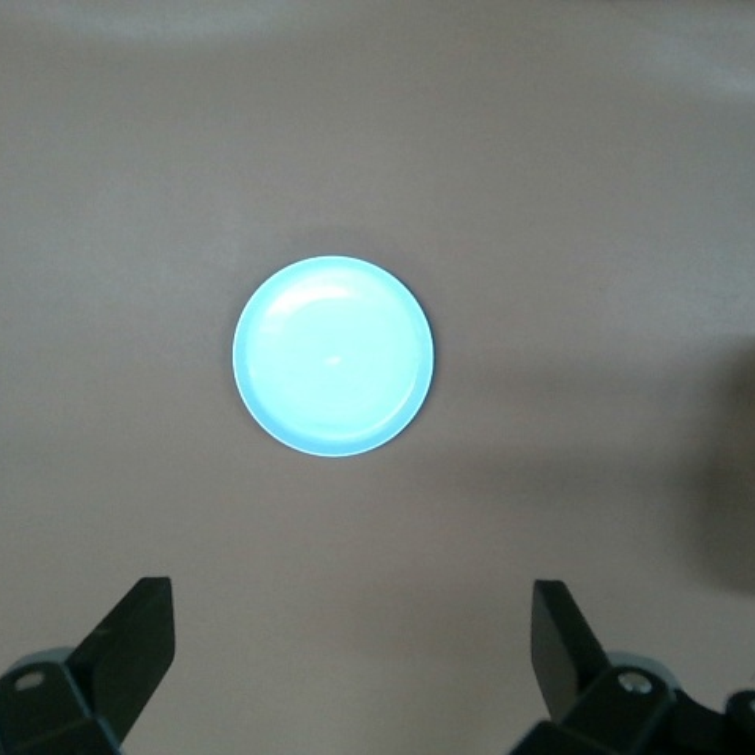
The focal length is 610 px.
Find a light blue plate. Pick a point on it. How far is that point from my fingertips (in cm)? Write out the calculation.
Where the fingertips would meet: at (352, 614), depth: about 16.4 cm
Light blue plate: at (334, 346), depth: about 57.8 cm
Forward = object depth - fingertip depth = 57.8 - 16.4 = 41.4 cm
Right of the fingertips: about -4.3 cm
Down from the fingertips: about -9.8 cm
Straight-line distance = sqrt(forward^2 + right^2 + down^2) = sqrt(41.4^2 + (-4.3)^2 + (-9.8)^2) = 42.8 cm
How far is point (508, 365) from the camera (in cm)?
58.1
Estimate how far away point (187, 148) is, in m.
0.566
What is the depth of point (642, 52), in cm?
55.0
